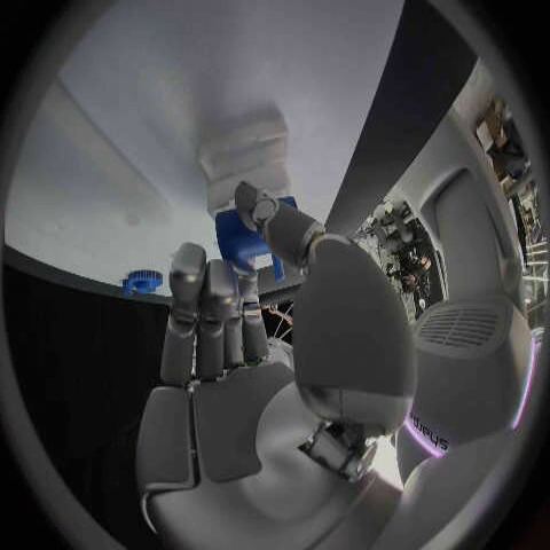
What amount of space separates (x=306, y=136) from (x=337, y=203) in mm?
112

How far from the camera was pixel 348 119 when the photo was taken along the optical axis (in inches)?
3.14

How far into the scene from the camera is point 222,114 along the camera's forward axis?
0.066 metres

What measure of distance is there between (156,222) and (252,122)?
4.60 inches

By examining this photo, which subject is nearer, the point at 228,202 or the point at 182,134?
the point at 182,134

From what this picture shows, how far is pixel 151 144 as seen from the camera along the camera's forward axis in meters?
0.063

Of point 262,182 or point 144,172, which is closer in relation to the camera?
point 144,172

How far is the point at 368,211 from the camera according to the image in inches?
8.57

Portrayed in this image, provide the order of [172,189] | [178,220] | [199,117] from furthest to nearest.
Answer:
[178,220] → [172,189] → [199,117]

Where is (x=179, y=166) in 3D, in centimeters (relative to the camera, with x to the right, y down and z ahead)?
(-6.4, -6.0, 8.5)

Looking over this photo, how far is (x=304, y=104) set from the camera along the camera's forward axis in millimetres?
70

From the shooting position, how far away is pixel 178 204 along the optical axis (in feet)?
0.378

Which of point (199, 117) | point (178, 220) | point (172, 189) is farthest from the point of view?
point (178, 220)

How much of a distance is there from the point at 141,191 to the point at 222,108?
81 mm

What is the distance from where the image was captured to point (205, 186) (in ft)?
0.360

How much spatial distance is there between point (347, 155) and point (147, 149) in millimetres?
152

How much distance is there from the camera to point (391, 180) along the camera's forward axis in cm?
15.1

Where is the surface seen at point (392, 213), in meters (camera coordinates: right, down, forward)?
(1.572, -0.629, 1.568)

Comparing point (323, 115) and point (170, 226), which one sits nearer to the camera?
point (323, 115)

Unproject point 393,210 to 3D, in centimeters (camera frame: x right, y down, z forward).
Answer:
(159.9, -66.9, 156.5)

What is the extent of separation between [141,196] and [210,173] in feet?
0.209

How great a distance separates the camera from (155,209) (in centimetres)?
10.8
